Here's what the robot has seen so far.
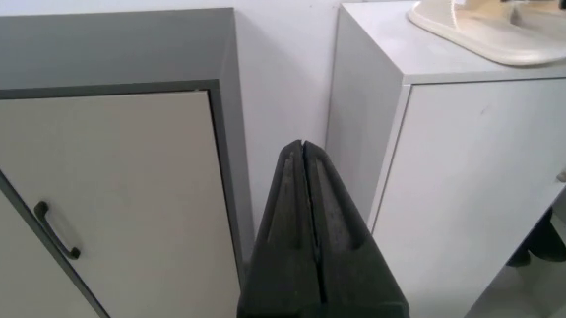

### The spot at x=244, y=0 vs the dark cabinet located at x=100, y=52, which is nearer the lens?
the dark cabinet located at x=100, y=52

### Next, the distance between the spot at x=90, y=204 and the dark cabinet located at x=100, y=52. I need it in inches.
6.7 inches

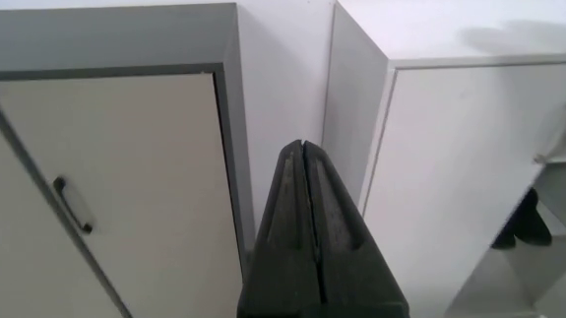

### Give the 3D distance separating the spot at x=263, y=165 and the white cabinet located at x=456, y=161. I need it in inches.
16.8 inches

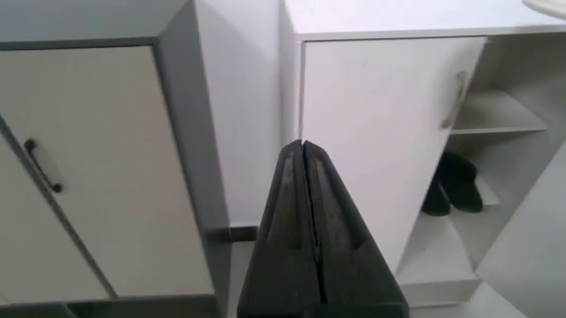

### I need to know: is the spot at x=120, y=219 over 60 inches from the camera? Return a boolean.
false

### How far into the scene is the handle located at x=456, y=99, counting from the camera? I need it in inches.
18.5 inches

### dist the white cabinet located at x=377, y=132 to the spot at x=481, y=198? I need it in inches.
15.7 inches

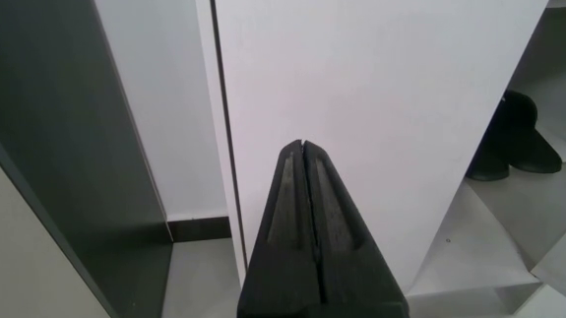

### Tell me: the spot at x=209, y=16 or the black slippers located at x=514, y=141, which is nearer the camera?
the spot at x=209, y=16

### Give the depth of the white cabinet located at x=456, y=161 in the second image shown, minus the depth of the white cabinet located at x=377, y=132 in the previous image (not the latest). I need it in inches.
-3.2 inches

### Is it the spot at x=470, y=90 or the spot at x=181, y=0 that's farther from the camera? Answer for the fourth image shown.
the spot at x=181, y=0

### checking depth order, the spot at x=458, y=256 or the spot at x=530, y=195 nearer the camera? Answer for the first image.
the spot at x=530, y=195

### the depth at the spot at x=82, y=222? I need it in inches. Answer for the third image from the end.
17.8 inches

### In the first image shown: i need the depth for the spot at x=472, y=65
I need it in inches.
12.1 inches

